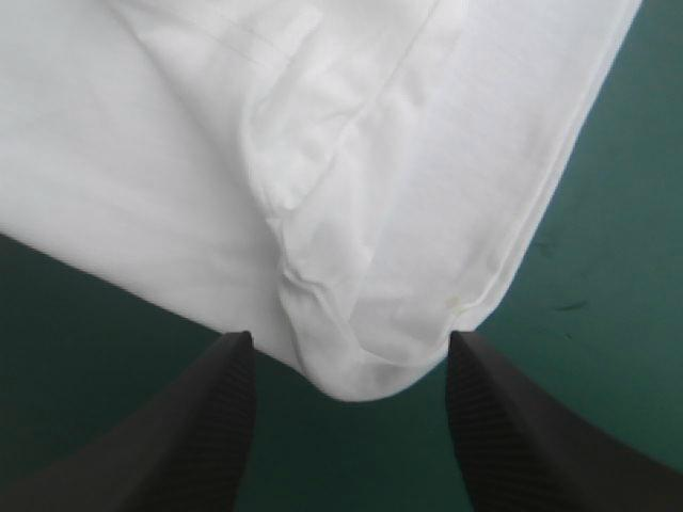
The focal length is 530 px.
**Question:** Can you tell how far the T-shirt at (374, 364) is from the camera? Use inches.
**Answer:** Roughly 6.3 inches

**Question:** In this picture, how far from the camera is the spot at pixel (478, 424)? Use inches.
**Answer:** Roughly 3.9 inches

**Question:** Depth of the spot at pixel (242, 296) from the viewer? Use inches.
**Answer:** Roughly 6.6 inches

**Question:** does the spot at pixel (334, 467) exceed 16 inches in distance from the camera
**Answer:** No

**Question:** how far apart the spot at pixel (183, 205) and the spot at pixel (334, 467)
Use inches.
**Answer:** Roughly 4.0 inches

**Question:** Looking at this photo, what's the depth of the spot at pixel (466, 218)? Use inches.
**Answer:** Roughly 6.4 inches

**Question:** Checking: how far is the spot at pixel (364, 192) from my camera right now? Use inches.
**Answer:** Roughly 6.3 inches

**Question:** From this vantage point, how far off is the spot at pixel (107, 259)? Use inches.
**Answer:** Roughly 6.6 inches

